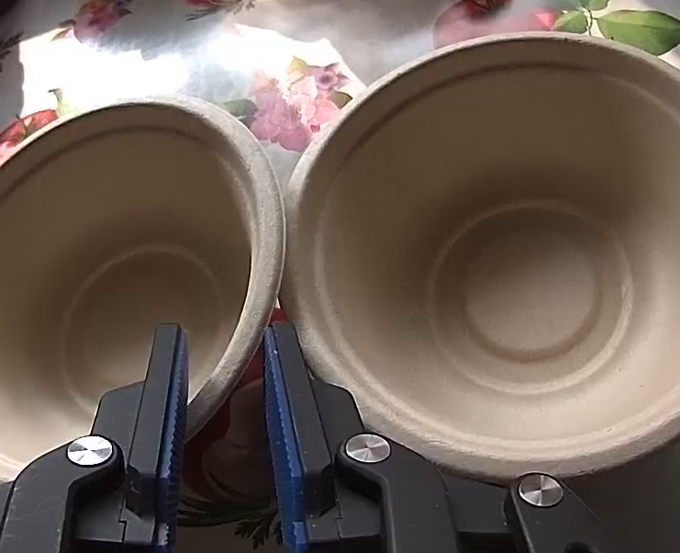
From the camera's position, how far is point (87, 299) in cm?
19.3

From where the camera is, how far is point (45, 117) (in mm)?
267

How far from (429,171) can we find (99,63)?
21.4cm

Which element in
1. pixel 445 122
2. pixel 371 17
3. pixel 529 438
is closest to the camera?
pixel 529 438

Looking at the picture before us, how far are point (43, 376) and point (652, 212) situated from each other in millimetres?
207

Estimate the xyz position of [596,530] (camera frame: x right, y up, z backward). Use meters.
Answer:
(0.038, -0.036, -0.069)

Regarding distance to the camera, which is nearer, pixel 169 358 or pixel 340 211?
pixel 169 358

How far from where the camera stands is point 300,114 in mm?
232

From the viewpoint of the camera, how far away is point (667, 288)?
0.485 ft

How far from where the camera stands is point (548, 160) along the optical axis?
0.174m

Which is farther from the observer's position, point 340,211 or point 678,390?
point 340,211

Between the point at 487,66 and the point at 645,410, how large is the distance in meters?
0.109

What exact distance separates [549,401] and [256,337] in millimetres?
87

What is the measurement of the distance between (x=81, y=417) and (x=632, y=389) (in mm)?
168

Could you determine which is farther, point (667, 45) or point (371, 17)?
point (371, 17)

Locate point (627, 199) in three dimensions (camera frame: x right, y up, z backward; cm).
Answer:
(9.3, 2.1, -16.4)

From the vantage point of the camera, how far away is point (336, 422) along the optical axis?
93mm

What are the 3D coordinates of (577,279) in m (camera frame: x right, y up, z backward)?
(0.077, -0.003, -0.172)

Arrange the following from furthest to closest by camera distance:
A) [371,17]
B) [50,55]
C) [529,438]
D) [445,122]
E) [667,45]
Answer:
[50,55], [371,17], [667,45], [445,122], [529,438]

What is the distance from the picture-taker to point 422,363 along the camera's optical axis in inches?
6.23

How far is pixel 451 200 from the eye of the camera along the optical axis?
0.180m

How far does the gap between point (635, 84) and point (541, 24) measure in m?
0.103

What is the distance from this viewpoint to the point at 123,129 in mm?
176
